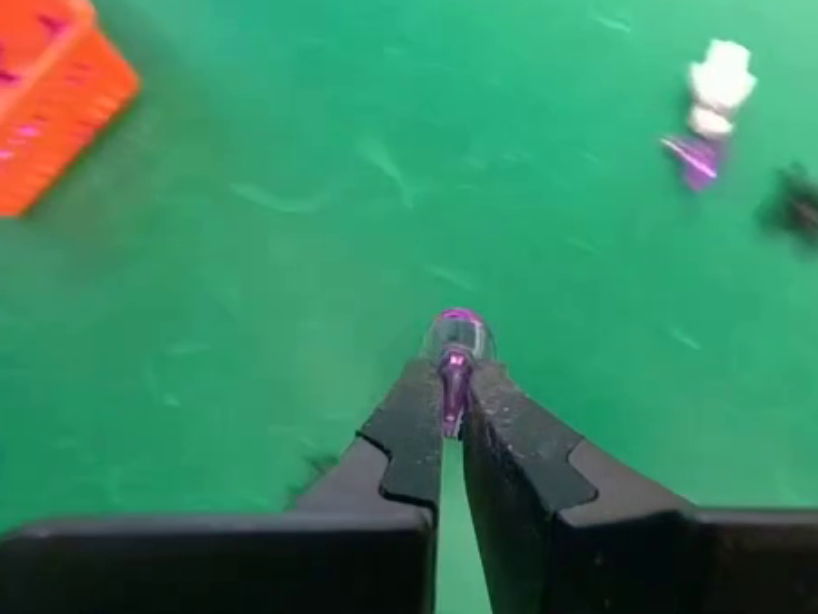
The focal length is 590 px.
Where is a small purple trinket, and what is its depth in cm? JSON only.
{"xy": [699, 153], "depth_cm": 22.7}
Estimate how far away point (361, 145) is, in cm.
25.5
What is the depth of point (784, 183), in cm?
22.1
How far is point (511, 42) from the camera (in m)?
0.250
